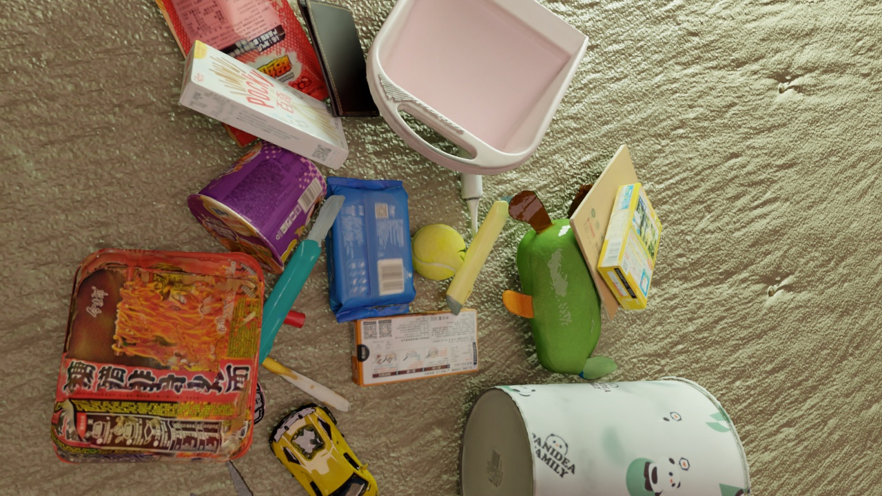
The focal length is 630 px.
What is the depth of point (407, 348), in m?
0.720
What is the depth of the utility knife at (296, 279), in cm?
64.6
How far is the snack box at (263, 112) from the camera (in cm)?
60.4
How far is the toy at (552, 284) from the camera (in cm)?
78.7
